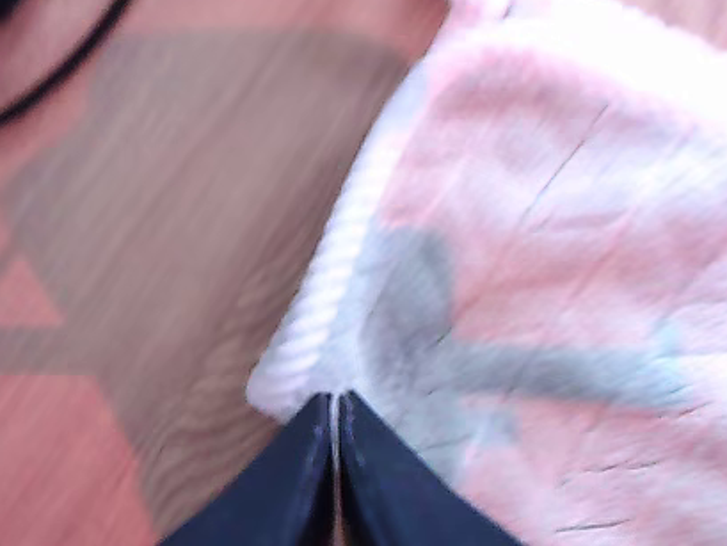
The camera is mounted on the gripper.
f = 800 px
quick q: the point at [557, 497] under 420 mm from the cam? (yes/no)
Yes

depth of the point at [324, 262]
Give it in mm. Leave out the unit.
221

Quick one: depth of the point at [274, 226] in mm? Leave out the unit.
232

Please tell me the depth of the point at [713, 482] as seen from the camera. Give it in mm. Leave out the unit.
210

